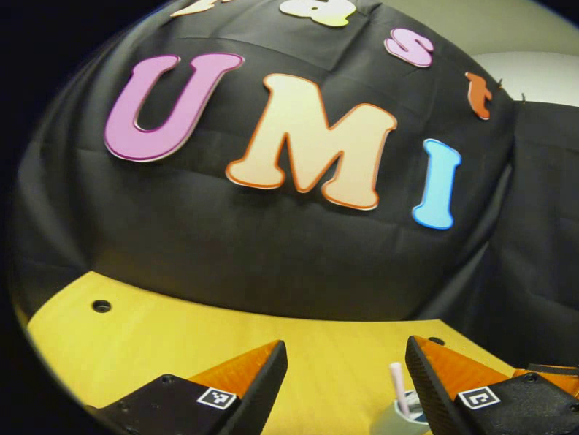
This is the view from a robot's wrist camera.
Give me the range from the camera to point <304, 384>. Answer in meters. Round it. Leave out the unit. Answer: 0.28
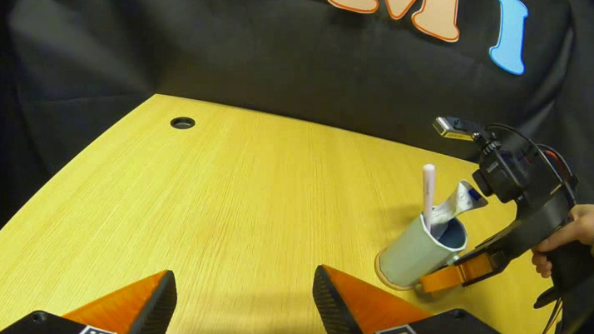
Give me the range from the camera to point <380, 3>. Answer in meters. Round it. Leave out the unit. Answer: 0.46
